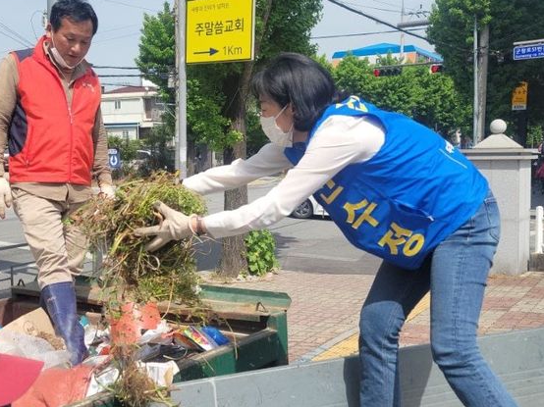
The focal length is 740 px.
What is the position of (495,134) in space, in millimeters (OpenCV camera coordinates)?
(2968, -915, 10056)

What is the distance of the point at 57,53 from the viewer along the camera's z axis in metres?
3.57

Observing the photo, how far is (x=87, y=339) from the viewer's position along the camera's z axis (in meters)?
3.53

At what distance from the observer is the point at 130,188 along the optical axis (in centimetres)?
313

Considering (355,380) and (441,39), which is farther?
(441,39)

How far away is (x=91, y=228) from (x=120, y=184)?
0.92 ft

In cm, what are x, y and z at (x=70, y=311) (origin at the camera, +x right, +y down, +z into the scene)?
(-96, 52, 346)

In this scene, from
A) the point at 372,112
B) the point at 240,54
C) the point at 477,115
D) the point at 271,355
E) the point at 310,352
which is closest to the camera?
the point at 372,112

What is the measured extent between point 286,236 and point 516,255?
6.16m

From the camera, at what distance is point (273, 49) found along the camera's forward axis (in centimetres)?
1020

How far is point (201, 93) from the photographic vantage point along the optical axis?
10179 millimetres

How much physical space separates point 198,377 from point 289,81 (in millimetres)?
1230

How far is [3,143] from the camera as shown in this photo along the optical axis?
359 centimetres

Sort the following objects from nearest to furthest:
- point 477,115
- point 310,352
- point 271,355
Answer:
1. point 271,355
2. point 310,352
3. point 477,115

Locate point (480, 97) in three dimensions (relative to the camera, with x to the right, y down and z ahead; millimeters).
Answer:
(7708, -3928, 27942)

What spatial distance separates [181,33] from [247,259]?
3.15m

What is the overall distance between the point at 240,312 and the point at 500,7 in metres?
28.4

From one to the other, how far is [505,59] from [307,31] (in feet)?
71.2

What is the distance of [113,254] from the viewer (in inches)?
117

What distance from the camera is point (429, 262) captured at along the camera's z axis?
3.01 meters

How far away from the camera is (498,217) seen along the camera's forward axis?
10.0ft

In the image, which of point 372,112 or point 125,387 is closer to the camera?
point 125,387

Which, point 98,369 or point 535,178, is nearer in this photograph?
point 98,369
